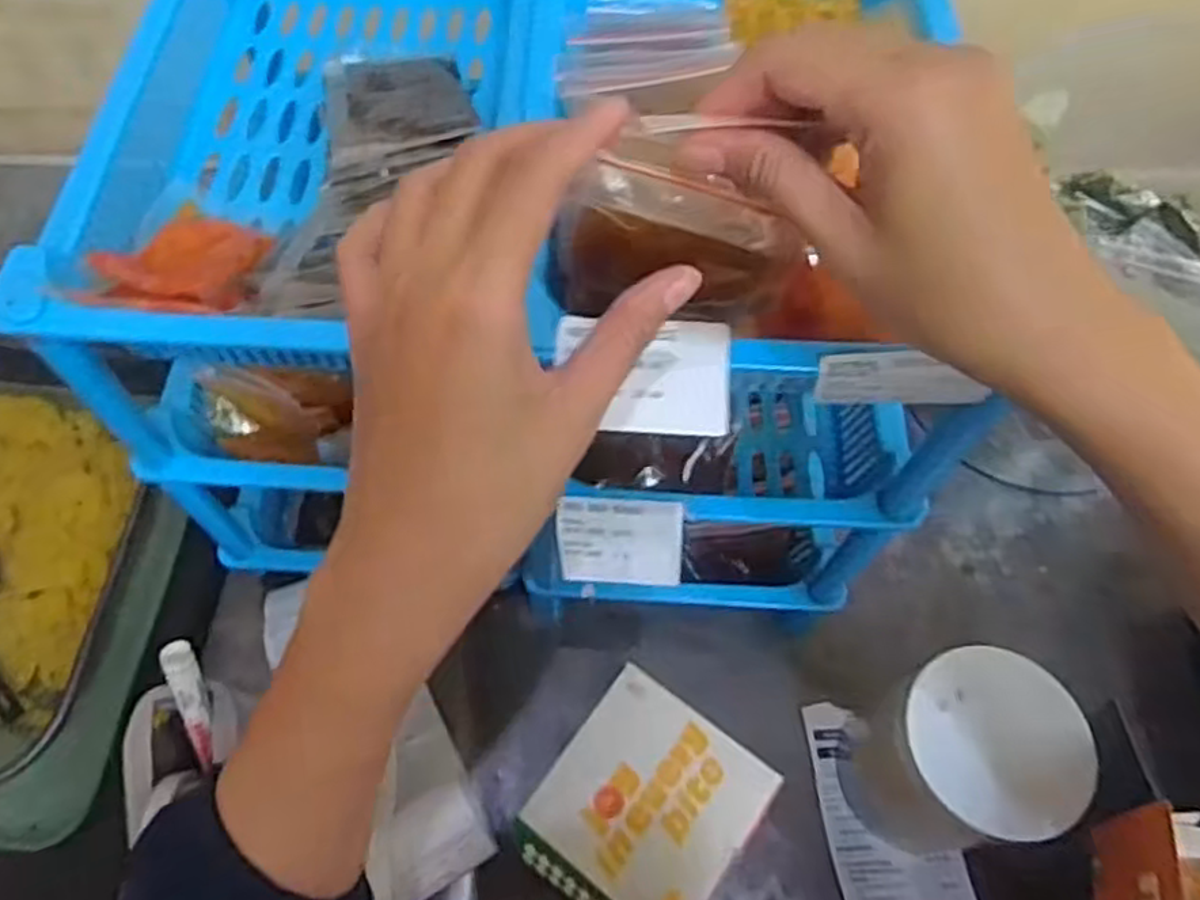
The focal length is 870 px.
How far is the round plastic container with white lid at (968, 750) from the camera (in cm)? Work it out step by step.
Opposite edges: (839, 752), (1098, 754)
Real span ≈ 14.4 cm
Span in pixels = √((1098 - 839)² + (754 - 752)²) = 259 px
Depth = focal length × real span / span in pixels = 870 × 14.4 / 259 = 48.4 cm
